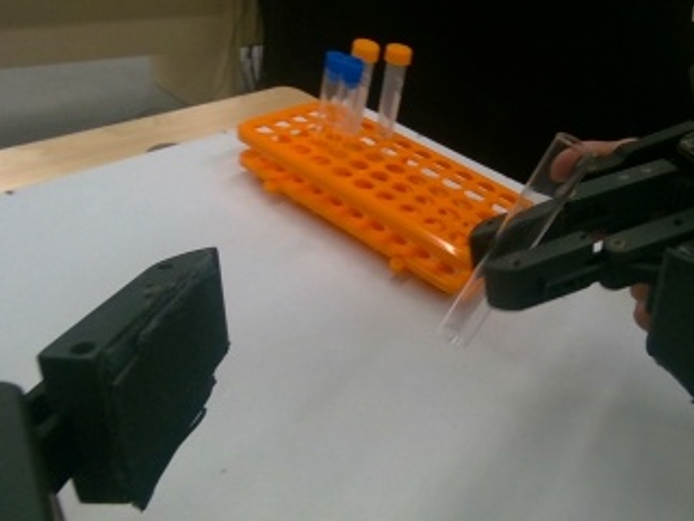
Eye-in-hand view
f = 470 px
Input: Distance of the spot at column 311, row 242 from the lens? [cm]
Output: 38.4 cm.
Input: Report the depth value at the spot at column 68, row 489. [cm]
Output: 21.9 cm.
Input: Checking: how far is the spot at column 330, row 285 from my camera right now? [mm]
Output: 349 mm.
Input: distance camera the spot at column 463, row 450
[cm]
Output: 25.8 cm.
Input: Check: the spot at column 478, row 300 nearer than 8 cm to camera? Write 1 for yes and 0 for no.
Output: 0
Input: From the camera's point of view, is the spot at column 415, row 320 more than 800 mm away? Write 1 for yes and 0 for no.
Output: 0
